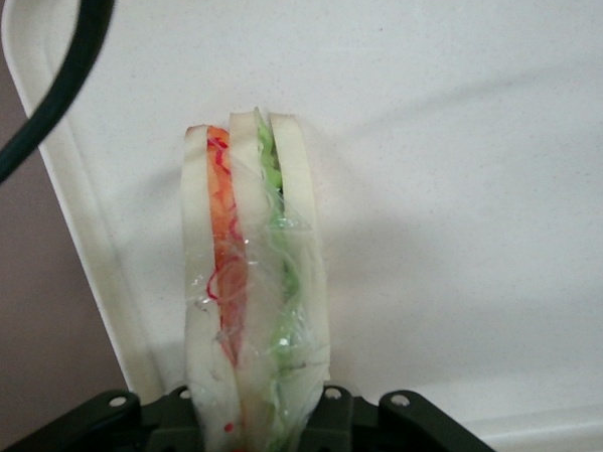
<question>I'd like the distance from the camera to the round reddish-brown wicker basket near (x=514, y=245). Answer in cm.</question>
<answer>No round reddish-brown wicker basket in view</answer>
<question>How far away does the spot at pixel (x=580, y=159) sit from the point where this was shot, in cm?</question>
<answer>Approx. 16.2 cm</answer>
